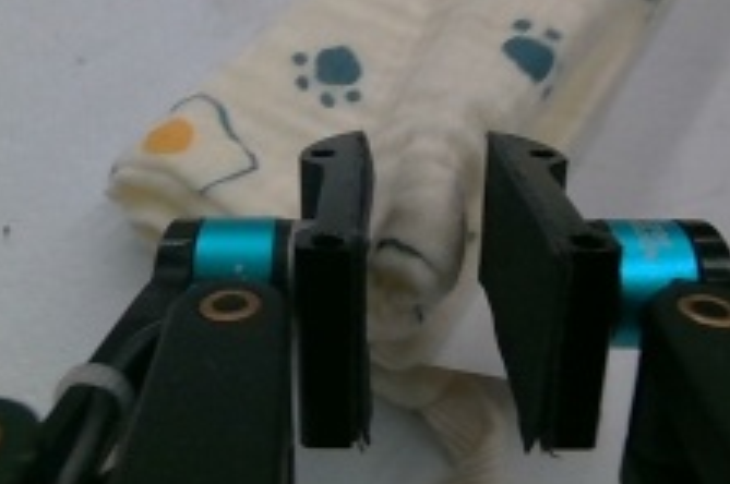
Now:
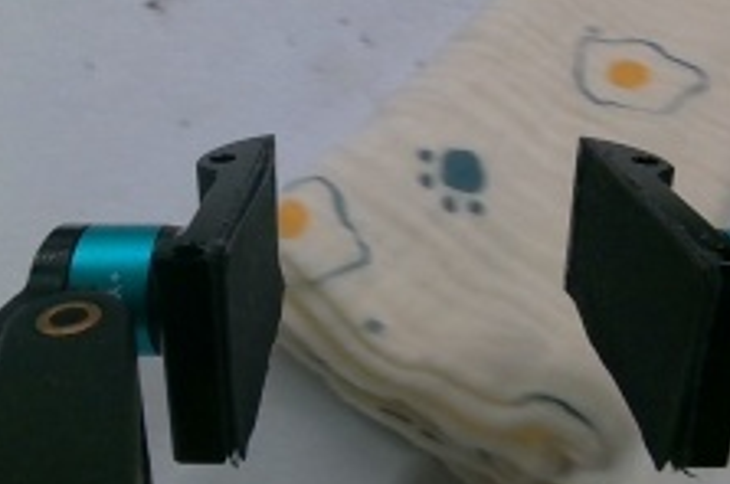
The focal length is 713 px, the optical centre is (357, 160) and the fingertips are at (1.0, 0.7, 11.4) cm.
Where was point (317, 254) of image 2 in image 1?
[204, 165]
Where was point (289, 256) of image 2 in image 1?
[175, 170]
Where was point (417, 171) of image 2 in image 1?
[293, 75]
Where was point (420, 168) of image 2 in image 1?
[296, 71]
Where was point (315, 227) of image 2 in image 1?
[201, 140]
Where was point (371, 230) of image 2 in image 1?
[257, 139]
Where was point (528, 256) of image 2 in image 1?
[405, 128]
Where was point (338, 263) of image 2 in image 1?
[227, 171]
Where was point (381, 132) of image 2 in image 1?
[258, 44]
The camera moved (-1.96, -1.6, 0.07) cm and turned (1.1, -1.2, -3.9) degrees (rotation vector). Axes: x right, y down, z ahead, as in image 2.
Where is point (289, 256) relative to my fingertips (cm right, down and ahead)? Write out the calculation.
Same point in image 1: (175, 170)
Lens distortion: small
Corrected for the turn = (175, 170) rotated by (-1.1, 1.2, 3.9) degrees = (190, 172)
Disparity in x = 190 − 289 = -99 px
Pixels from centre = 190 − 357 = -167 px
Depth = (focal length × move right − pixels from centre × move ahead) / disparity = (713 × (-1.96) − (-167) × 0.07) / (-99) = (-1397.48 − (-11.69)) / (-99) = -1385.79 / (-99) = 14.0 cm
Right of the camera = (x − centre x) × depth / focal length = (289 − 357) × 14.0 / 713 = -1.3 cm
Down from the camera = (y − centre y) × depth / focal length = (256 − 160) × 14.0 / 713 = 1.9 cm
Offset = (right, down, depth) − fingertips = (-1.3, 1.9, 14.0) − (1.0, 0.7, 11.4) = (-2.3, 1.2, 2.6) cm
Between the fingers? no
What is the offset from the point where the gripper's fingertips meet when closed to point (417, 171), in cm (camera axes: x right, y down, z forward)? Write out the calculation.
Same point in image 1: (293, 75)
Lens distortion: small
Corrected for the turn = (293, 75) rotated by (-1.1, 1.2, 3.9) degrees = (314, 85)
Disparity in x = 314 − 417 = -103 px
Pixels from centre = 314 − 357 = -43 px
Depth = (focal length × move right − pixels from centre × move ahead) / disparity = (713 × (-1.96) − (-43) × 0.07) / (-103) = (-1397.48 − (-3.01)) / (-103) = -1394.47 / (-103) = 13.5 cm
Right of the camera = (x − centre x) × depth / focal length = (417 − 357) × 13.5 / 713 = 1.1 cm
Down from the camera = (y − centre y) × depth / focal length = (171 − 160) × 13.5 / 713 = 0.2 cm
Offset = (right, down, depth) − fingertips = (1.1, 0.2, 13.5) − (1.0, 0.7, 11.4) = (0.1, -0.5, 2.1) cm
Between the fingers? no
